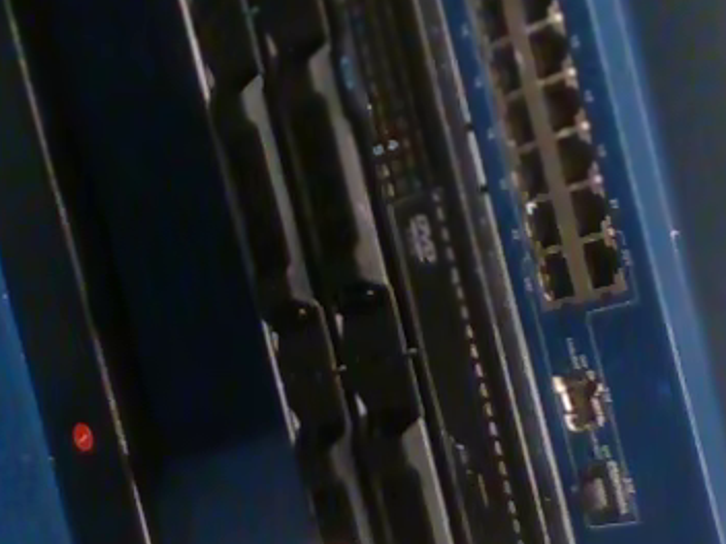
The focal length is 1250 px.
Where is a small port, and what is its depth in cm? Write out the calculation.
Location: (578, 390)
Endpoints: (576, 374), (586, 429)
Apparent size = √((586 − 576)² + (429 − 374)²) = 56 px
Real size ≈ 1.5 cm
Distance from the camera = focal length × real size / apparent size = 1250 × 1.5 / 56 = 33.5 cm
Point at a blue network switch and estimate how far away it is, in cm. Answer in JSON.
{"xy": [716, 266], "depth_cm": 34.4}
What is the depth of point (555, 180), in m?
0.333
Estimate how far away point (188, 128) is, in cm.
40.6
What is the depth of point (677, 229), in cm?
33.1
